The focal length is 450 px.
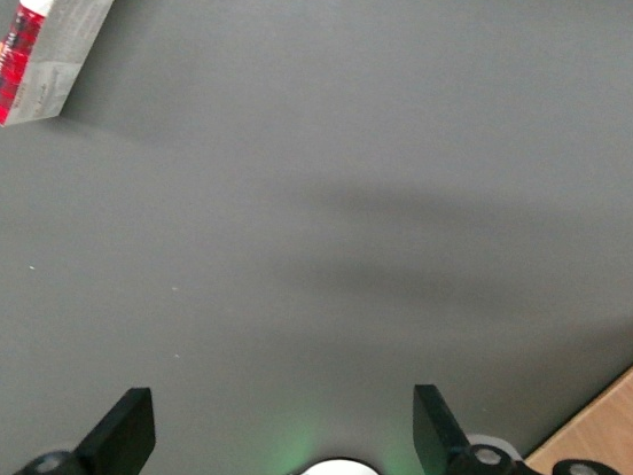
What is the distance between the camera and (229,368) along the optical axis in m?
0.659

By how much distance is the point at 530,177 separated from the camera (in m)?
0.537

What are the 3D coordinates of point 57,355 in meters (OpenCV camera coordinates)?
(-0.395, 0.180, 0.668)

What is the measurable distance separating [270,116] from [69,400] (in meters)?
0.555

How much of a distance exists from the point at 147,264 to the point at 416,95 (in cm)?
41.0

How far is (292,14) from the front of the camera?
0.490 meters

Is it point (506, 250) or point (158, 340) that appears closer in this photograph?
point (506, 250)

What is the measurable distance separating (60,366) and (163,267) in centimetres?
25.4

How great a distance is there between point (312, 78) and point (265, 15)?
0.083 meters

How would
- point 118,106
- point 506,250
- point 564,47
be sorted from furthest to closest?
point 506,250 > point 118,106 > point 564,47

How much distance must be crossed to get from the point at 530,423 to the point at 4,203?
0.811m

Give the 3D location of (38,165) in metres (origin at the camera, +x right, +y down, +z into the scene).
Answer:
(-0.356, -0.092, 0.565)

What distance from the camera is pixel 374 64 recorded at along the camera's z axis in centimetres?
50.3

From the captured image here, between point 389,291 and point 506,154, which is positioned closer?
point 506,154

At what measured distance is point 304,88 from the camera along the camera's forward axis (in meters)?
0.516

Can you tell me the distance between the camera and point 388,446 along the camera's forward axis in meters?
0.693

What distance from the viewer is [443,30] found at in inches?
19.21

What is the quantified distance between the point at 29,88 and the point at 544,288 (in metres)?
0.648

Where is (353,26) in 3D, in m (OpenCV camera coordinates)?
(0.041, -0.230, 0.491)

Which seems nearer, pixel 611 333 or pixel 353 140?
pixel 353 140

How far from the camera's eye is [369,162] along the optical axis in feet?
1.777

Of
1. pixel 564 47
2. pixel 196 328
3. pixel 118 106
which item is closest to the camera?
pixel 564 47

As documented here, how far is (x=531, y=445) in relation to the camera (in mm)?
676
